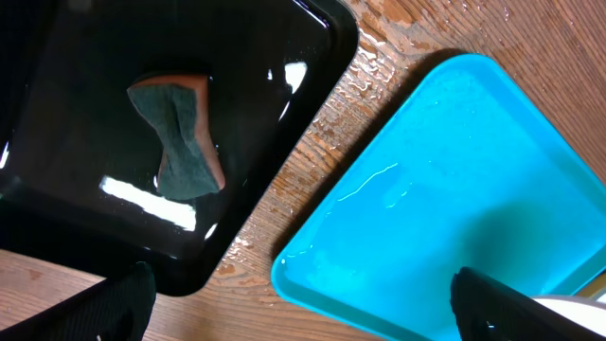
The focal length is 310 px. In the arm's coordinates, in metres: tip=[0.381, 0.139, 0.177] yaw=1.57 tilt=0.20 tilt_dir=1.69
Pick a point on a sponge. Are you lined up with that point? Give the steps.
Sponge: at (178, 137)
Going straight down, the gripper lands at: (261, 123)
Offset right in the image ~ -0.060 m
Offset up in the image ~ 0.001 m
Image right, in the arm's axes = (cos(yaw), sin(yaw)) = (cos(1.57), sin(1.57)) = (0.001, 1.000)
Image up, in the arm's axes = (-sin(yaw), cos(yaw)) = (-1.000, 0.001)
Move = offset right * image right + offset up * image up = -0.060 * (0.001, 1.000) + 0.001 * (-1.000, 0.001) = (-0.001, -0.060) m
Target = tip + move = (0.381, 0.139) + (-0.001, -0.060) = (0.380, 0.079) m
Length of the move = sqrt((-0.001)**2 + (-0.060)**2) = 0.060 m
Lined up (within 0.02 m)? 0.060 >= 0.02, so no
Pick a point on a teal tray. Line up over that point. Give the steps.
Teal tray: at (454, 189)
Going straight down, the gripper lands at: (261, 123)
Offset right in the image ~ 0.199 m
Offset up in the image ~ -0.081 m
Image right, in the arm's axes = (cos(yaw), sin(yaw)) = (cos(1.57), sin(1.57)) = (0.001, 1.000)
Image up, in the arm's axes = (-sin(yaw), cos(yaw)) = (-1.000, 0.001)
Move = offset right * image right + offset up * image up = 0.199 * (0.001, 1.000) + (-0.081) * (-1.000, 0.001) = (0.081, 0.199) m
Target = tip + move = (0.381, 0.139) + (0.081, 0.199) = (0.462, 0.338) m
Length of the move = sqrt(0.081**2 + 0.199**2) = 0.215 m
Already lined up (within 0.02 m)? 0.215 >= 0.02, so no
